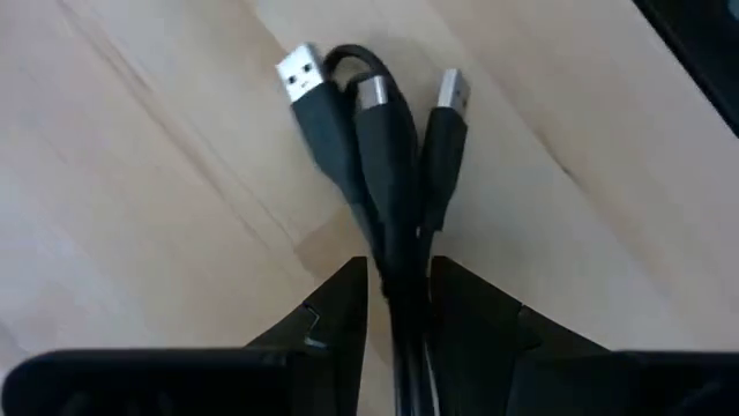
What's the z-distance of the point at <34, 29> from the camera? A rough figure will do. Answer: 11 centimetres
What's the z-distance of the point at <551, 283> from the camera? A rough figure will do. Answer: 12 centimetres
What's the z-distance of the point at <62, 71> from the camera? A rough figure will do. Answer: 11 centimetres
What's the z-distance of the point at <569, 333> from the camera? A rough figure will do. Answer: 6 centimetres
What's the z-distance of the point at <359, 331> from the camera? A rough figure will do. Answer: 8 centimetres
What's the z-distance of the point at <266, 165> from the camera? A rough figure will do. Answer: 12 centimetres
